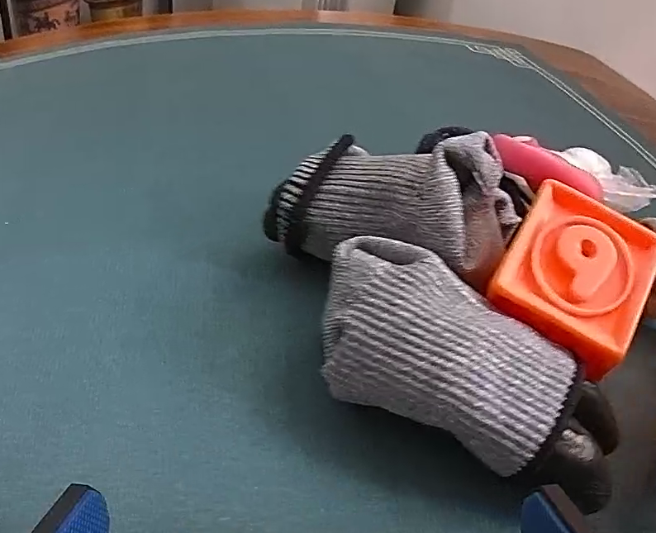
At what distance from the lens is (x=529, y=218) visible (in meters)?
0.17

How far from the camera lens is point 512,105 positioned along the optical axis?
438 millimetres

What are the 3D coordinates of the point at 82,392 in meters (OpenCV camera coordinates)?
(-0.094, 0.046, 0.173)

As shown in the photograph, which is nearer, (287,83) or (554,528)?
(554,528)

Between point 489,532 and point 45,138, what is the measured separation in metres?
0.36

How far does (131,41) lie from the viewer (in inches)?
19.35

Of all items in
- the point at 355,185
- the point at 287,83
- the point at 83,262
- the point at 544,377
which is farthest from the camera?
the point at 287,83

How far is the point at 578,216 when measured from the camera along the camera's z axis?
17.1 centimetres

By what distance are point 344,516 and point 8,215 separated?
24.5 cm

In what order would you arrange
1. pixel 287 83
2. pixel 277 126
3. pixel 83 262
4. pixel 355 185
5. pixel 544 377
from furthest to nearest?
1. pixel 287 83
2. pixel 277 126
3. pixel 83 262
4. pixel 355 185
5. pixel 544 377

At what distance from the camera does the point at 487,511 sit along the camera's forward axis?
0.15 metres

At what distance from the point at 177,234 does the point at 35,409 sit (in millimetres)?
113

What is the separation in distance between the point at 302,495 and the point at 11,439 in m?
0.11

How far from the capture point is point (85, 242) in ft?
0.78

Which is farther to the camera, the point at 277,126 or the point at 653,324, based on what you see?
the point at 277,126

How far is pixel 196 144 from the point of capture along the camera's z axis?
317 mm

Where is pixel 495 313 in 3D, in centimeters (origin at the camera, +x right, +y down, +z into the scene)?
(5.6, 1.5, 16.5)

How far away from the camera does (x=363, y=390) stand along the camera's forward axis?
6.34 inches

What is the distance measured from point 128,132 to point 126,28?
320 mm

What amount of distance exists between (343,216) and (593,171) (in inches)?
6.86

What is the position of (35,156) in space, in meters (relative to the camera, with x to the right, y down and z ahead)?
(-0.197, -0.082, 0.302)

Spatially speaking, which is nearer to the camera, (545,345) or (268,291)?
(545,345)

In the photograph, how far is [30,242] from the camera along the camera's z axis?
0.773 feet
